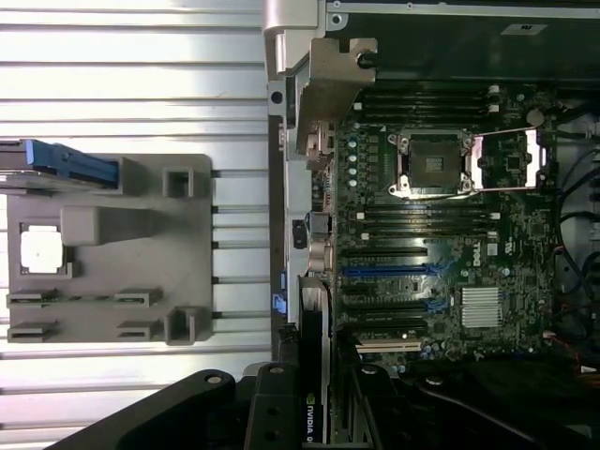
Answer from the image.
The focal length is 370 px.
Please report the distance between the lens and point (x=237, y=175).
16.3 inches

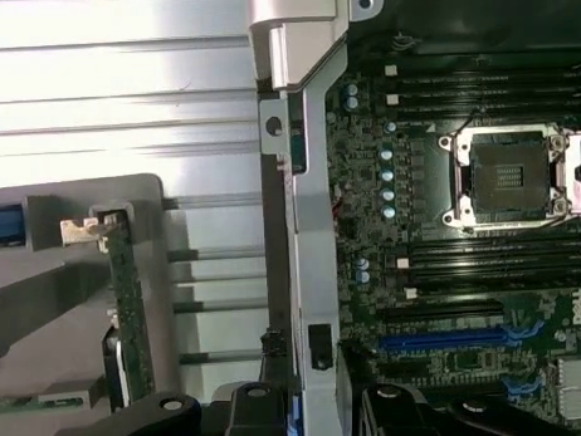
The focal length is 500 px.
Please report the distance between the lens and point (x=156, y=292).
14.7 inches

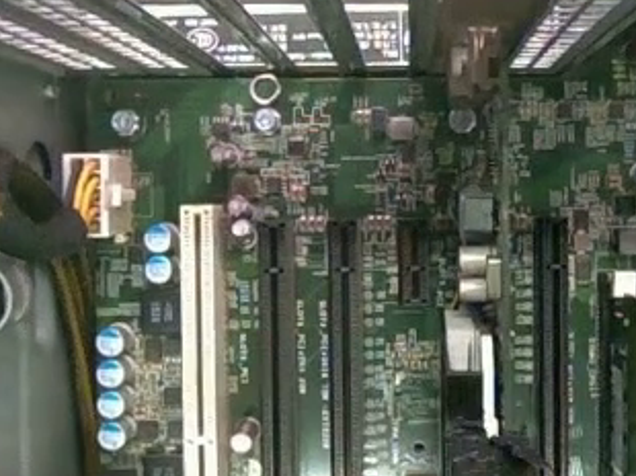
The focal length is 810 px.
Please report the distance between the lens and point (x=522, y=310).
9.4 inches

